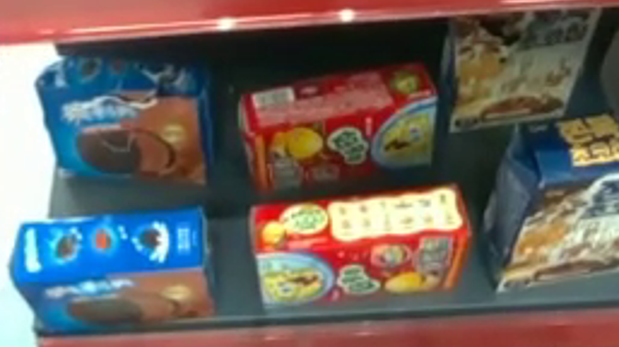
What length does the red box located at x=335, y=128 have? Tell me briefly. Looks like 14.6 cm.
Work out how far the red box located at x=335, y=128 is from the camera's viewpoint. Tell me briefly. It's roughly 58.9 cm from the lens.
